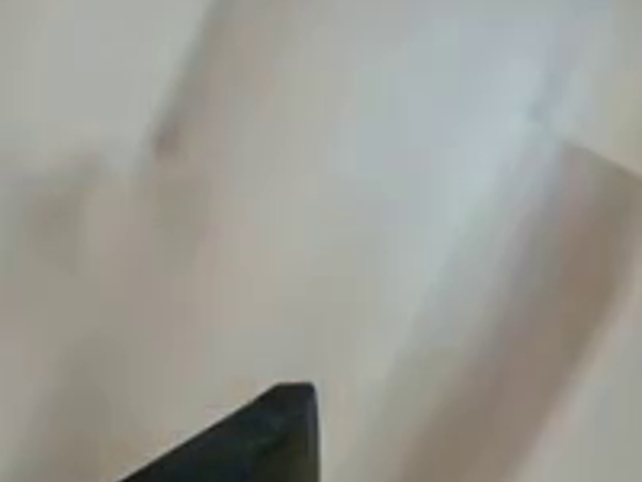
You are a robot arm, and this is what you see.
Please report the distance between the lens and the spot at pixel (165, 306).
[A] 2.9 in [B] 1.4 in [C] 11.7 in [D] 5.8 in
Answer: [C] 11.7 in
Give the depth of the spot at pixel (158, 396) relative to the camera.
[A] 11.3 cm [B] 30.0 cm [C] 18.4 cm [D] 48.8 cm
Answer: [B] 30.0 cm
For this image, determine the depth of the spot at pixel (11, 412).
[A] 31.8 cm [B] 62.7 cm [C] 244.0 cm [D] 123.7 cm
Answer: [A] 31.8 cm
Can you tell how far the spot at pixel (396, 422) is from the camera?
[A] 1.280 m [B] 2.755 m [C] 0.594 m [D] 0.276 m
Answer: [D] 0.276 m
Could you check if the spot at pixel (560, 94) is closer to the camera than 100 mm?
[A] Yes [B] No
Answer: [B] No
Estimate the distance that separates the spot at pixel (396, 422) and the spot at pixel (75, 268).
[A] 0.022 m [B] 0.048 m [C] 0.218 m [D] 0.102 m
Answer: [D] 0.102 m
